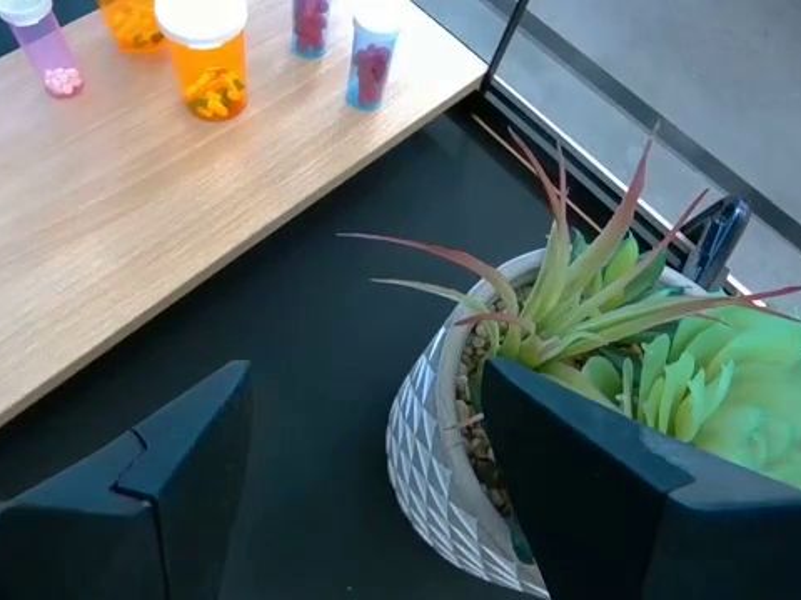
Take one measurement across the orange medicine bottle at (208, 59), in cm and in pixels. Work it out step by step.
Actual span: about 3.9 cm
Opposite edges: (171, 61), (245, 59)
Apparent span = sqrt((245 - 171)^2 + (61 - 59)^2) = 74 px
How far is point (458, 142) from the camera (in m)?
0.390
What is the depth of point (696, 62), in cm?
152.8
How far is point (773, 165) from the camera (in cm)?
139.7
